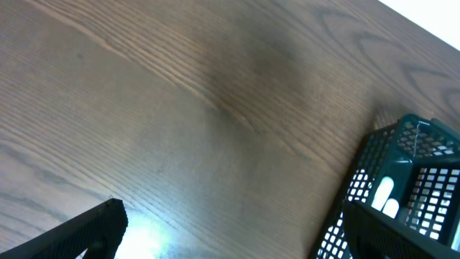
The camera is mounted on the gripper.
whats the distance gripper tips -> the black container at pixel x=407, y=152
From the fingertips, the distance to the black container comes to 41.4cm.
